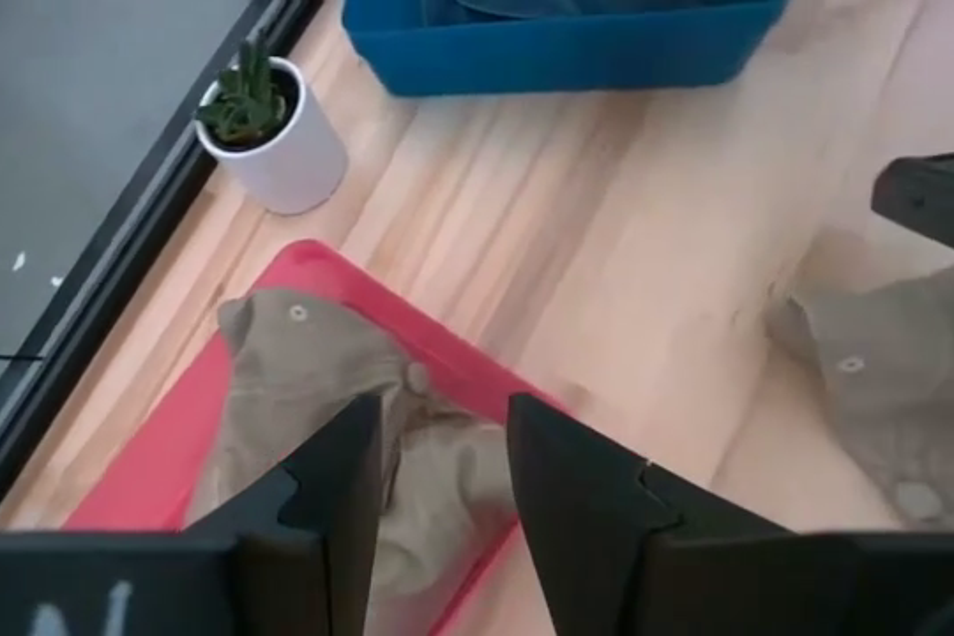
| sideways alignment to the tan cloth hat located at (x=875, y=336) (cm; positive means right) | +20.2 |
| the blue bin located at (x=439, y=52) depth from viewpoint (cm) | 35.9 |
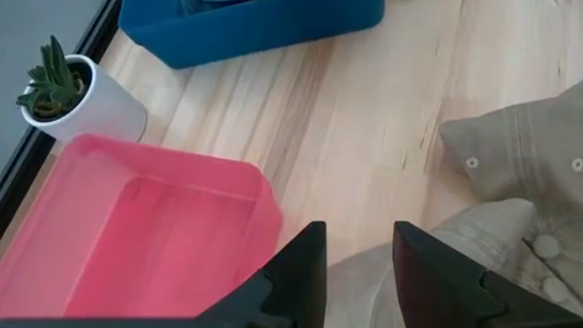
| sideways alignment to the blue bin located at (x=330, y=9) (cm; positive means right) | -0.6 |
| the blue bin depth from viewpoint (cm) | 36.3 |
